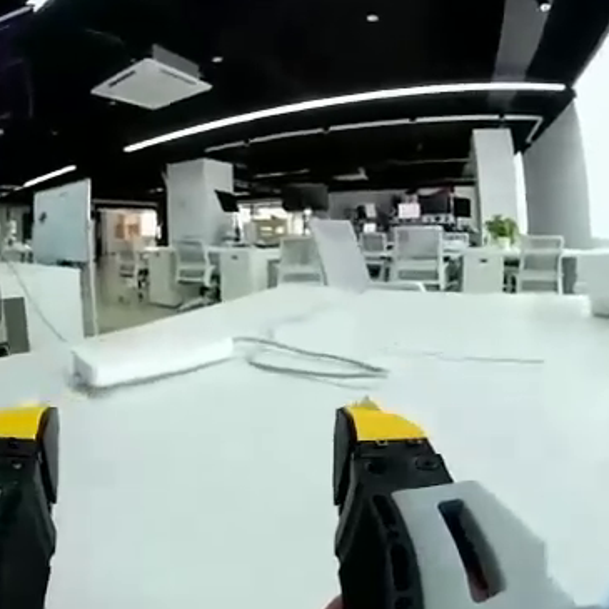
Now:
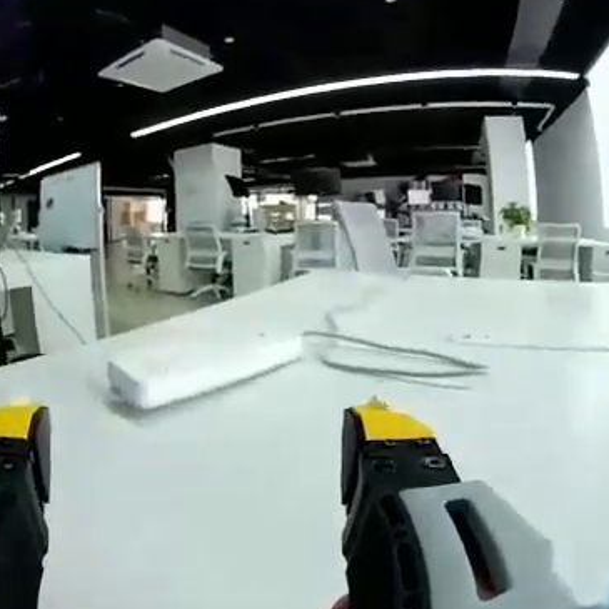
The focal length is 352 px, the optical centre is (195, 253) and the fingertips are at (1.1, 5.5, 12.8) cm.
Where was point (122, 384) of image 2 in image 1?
[81, 369]
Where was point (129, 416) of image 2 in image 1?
[90, 396]
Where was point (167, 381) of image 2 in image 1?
[120, 367]
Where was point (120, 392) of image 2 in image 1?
[81, 376]
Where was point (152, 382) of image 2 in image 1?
[104, 367]
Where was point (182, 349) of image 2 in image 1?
[144, 346]
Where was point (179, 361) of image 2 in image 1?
[137, 354]
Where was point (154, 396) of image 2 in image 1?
[103, 377]
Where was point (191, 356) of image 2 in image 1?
[148, 351]
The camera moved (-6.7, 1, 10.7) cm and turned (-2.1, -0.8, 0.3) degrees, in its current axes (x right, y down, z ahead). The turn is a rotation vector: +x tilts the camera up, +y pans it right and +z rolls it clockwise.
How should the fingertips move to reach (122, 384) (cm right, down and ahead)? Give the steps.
Match in image 1: (81, 369)
Lens distortion: too large to triangulate
Estimated depth ≈ 29.8 cm
Right of the camera ≈ -6.6 cm
Down from the camera ≈ 11.9 cm
From the fingertips = (right, down, depth) − fingertips = (-6.6, 11.9, 29.8) − (1.1, 5.5, 12.8) = (-7.7, 6.4, 17.0) cm
Between the fingers? no
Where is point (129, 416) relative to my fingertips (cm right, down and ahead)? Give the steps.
Match in image 1: (90, 396)
Lens distortion: too large to triangulate
Estimated depth ≈ 28.6 cm
Right of the camera ≈ -5.9 cm
Down from the camera ≈ 14.6 cm
From the fingertips = (right, down, depth) − fingertips = (-5.9, 14.6, 28.6) − (1.1, 5.5, 12.8) = (-7.0, 9.1, 15.8) cm
Between the fingers? no
